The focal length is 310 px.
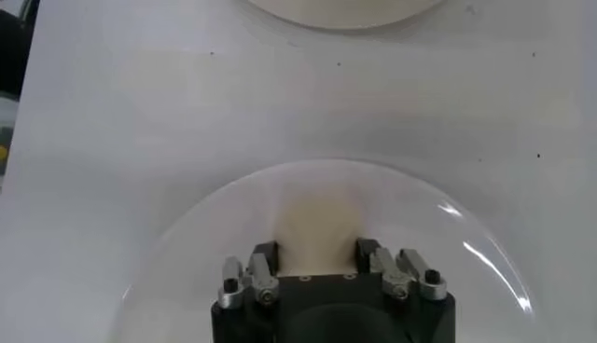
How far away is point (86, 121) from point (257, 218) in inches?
6.43

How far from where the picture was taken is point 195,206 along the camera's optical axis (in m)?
0.224

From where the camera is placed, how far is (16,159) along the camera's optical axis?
0.797ft

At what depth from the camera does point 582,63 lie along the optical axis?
0.925 ft

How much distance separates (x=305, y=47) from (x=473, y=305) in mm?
254

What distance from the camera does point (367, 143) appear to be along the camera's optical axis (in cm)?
26.1

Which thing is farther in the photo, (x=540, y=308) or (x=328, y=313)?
(x=540, y=308)

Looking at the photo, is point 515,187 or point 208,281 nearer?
point 208,281

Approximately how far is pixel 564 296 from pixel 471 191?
0.113 meters

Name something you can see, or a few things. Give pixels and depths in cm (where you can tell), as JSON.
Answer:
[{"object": "pale bun", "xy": [315, 228]}, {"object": "plate", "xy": [187, 252], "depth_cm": 22.6}]

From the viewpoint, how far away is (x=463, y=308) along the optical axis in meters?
0.239

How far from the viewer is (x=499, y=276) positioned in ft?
0.787

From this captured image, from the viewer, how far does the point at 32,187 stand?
240 millimetres

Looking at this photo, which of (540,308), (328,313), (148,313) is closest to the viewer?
(328,313)

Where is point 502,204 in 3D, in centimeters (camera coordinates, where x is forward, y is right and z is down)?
(26.0, 17.1, 2.3)

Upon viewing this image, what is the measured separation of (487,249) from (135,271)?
276 millimetres

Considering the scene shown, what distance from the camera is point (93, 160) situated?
24.6 centimetres

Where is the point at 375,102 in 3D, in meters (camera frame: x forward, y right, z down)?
(0.267, 0.065, -0.065)
